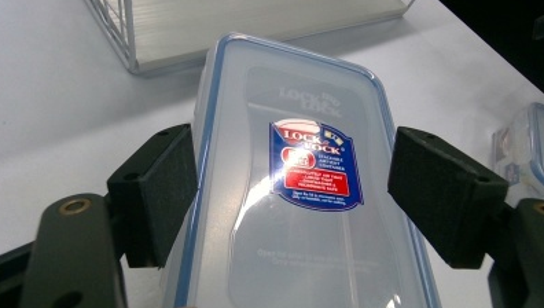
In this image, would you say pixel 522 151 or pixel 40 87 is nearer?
pixel 40 87

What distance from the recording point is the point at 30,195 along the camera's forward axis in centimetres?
17.1

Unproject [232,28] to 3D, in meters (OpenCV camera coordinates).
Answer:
(-0.038, -0.123, 0.289)

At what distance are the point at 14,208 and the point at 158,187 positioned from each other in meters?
0.144

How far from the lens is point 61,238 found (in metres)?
0.061

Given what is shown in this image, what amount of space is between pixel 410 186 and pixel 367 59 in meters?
0.290

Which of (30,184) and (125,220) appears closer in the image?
(125,220)

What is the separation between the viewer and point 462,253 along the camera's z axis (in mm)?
81

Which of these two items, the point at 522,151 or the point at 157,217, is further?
the point at 522,151

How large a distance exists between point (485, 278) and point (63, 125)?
34.0 centimetres

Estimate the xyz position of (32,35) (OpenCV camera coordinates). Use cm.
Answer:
(-18.2, -9.0, 22.5)

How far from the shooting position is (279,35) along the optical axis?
312mm

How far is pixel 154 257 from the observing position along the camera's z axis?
0.078m

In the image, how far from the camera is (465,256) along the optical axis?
8.1 centimetres

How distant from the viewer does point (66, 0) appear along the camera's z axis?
253 mm

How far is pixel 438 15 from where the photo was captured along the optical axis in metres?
0.490

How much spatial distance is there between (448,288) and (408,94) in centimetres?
20.9

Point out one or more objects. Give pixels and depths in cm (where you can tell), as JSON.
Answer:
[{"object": "basket", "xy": [190, 21], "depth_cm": 27.3}, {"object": "long box", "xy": [305, 187]}, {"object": "small box", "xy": [536, 149], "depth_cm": 27.3}]
